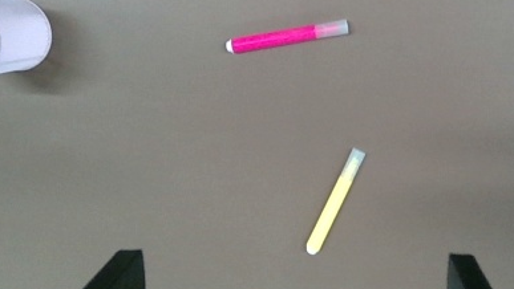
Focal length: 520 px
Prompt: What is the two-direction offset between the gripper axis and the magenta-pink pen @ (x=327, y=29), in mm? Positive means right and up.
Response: [6, 65]

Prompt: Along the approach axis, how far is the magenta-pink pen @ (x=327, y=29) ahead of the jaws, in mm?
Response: 406

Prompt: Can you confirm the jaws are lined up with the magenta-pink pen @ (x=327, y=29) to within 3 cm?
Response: no

